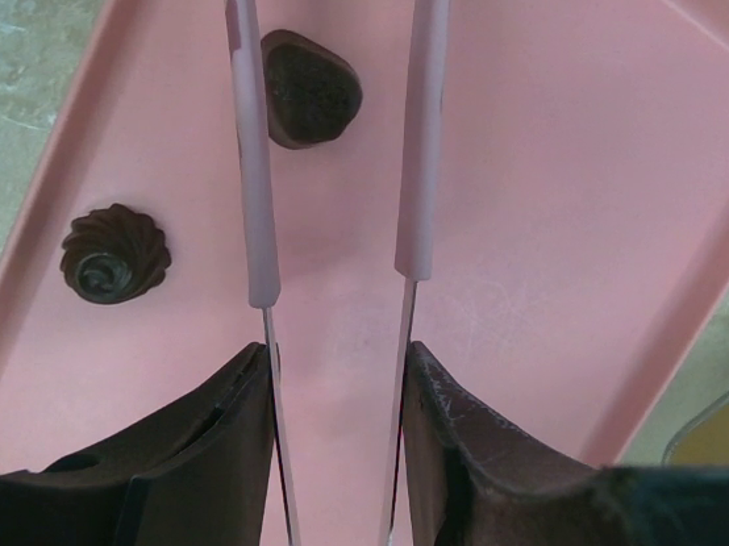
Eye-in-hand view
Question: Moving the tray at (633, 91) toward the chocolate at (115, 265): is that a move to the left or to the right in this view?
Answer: left

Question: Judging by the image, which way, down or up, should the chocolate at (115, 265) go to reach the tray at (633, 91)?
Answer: up

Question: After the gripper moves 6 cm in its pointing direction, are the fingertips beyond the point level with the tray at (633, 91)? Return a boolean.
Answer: False

